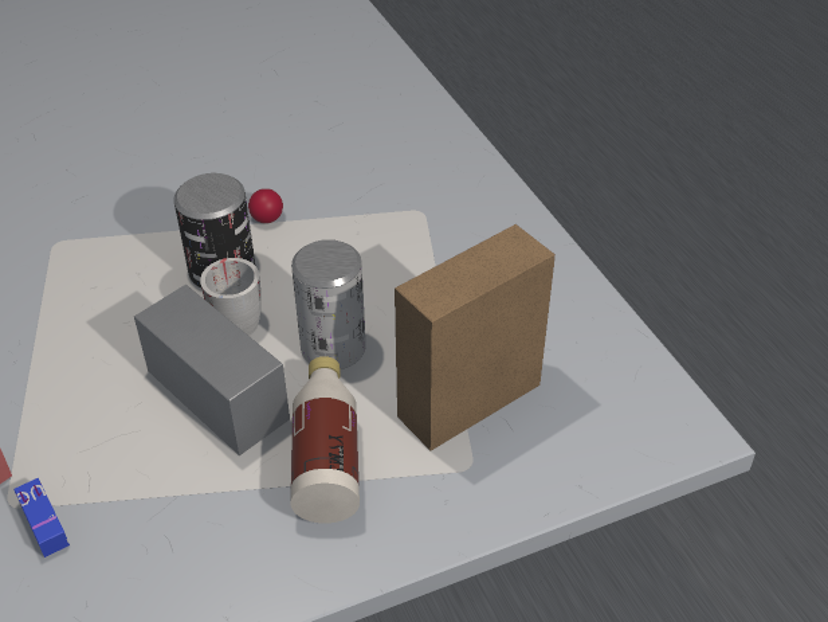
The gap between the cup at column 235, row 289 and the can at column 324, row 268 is 4.5 centimeters.
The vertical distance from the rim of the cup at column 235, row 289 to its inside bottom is 6.5 centimeters.
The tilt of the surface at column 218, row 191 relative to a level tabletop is 0 deg.
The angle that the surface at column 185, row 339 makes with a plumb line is 90 deg.
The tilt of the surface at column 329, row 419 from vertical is 78 deg.
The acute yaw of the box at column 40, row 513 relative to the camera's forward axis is 33 deg.
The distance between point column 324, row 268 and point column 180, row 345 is 15.2 centimeters.
